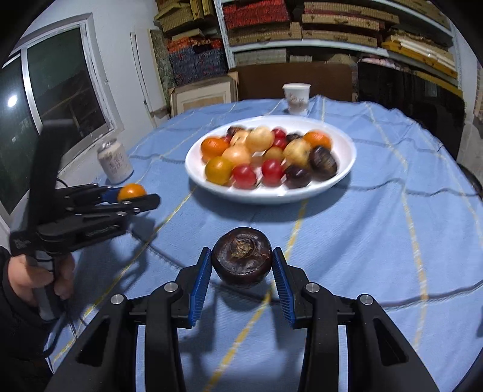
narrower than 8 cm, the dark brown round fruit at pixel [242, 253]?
yes
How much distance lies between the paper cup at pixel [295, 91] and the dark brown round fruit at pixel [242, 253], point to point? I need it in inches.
I get 17.7 in.
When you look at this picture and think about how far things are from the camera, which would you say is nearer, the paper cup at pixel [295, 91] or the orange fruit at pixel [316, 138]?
Looks like the orange fruit.
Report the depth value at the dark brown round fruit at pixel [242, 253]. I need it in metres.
Depth: 0.116 m.
